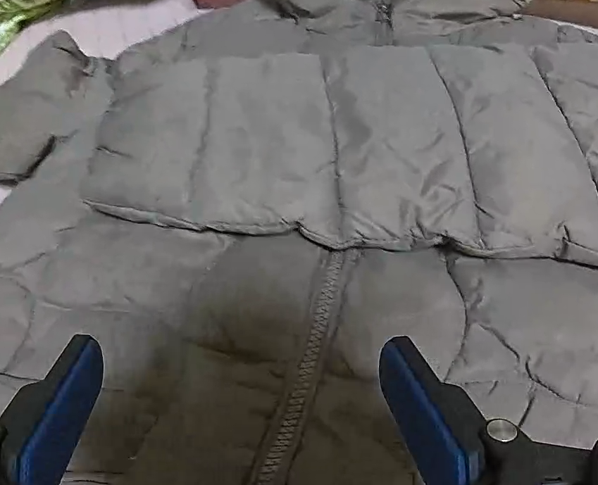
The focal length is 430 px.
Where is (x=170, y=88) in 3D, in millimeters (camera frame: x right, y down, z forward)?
(-77, -94, 244)

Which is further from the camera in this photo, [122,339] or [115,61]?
[115,61]

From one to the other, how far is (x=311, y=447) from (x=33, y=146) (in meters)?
0.29

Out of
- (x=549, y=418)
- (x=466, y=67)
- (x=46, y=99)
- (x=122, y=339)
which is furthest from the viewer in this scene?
(x=46, y=99)

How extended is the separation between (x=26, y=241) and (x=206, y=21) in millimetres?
268

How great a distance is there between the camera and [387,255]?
0.21 metres

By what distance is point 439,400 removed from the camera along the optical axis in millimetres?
86

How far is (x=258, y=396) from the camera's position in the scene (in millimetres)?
172

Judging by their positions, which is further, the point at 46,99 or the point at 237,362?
the point at 46,99

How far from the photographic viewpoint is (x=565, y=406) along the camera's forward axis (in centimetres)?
14.6

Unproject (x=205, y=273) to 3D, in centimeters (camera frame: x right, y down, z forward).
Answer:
(-4.6, 1.5, 21.1)

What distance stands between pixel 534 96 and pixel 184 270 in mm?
226

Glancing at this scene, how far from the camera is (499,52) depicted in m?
0.26

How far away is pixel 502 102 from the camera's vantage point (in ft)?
0.74

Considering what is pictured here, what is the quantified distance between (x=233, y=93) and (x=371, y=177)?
0.330 feet

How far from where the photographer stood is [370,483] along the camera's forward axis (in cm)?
14.3

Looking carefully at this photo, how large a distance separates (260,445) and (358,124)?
171 mm

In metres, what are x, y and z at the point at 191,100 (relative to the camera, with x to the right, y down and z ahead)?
(-0.062, -0.085, 0.242)

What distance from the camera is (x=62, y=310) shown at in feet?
0.67

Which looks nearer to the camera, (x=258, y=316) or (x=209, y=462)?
(x=209, y=462)

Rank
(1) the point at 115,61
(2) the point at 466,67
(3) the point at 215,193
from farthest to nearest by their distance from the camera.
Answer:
(1) the point at 115,61
(2) the point at 466,67
(3) the point at 215,193

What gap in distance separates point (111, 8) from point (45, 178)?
1.241 ft

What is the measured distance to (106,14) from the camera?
19.51 inches
